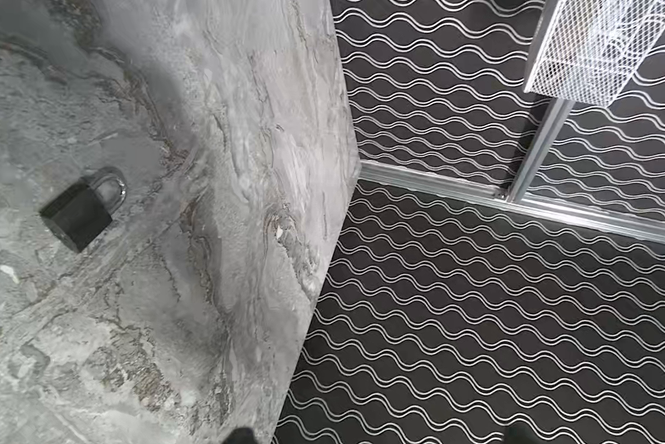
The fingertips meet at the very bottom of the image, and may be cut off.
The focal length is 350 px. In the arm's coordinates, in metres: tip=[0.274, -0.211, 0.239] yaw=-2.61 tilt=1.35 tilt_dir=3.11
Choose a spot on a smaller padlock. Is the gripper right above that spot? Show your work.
Smaller padlock: pixel (78, 214)
Spot straight below the gripper: left of the picture
Offset right in the picture ≈ 0.060 m
Offset up in the picture ≈ -0.085 m
Picture right, in the arm's axes = (cos(yaw), sin(yaw)) = (cos(-2.61), sin(-2.61)) = (-0.862, -0.507)
Picture up, in the arm's axes = (-sin(yaw), cos(yaw)) = (0.507, -0.862)
Move = offset right × picture right + offset up × picture up = 0.060 × (-0.862, -0.507) + (-0.085) × (0.507, -0.862) = (-0.095, 0.043) m
New position = tip + move = (0.274, -0.211) + (-0.095, 0.043) = (0.179, -0.168) m
Distance to move = √((-0.095)² + 0.043²) = 0.104 m
Lined up (within 0.02 m)? 0.104 ≥ 0.02, so no
